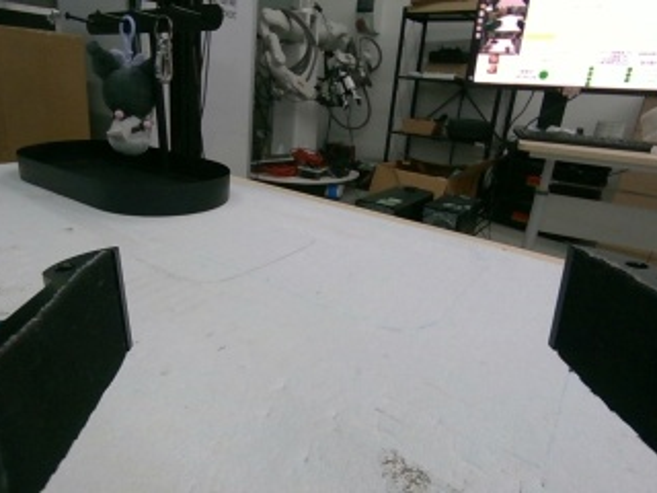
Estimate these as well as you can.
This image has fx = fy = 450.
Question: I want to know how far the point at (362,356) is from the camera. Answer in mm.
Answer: about 234 millimeters

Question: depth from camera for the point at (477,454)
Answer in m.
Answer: about 0.179 meters

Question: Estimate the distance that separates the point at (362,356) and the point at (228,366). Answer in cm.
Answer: about 6.9 centimeters

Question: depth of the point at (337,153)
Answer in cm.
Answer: about 337.6 centimeters

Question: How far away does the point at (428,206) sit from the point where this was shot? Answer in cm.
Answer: about 179.2 centimeters

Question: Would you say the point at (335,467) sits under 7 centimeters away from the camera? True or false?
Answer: false

